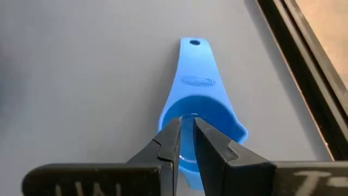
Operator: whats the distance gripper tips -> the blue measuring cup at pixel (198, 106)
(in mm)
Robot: 21 mm
